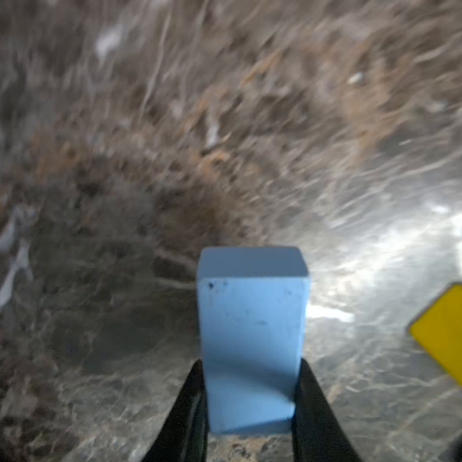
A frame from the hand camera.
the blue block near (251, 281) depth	2.5 in
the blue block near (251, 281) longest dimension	2.3 in
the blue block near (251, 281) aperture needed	1.1 in
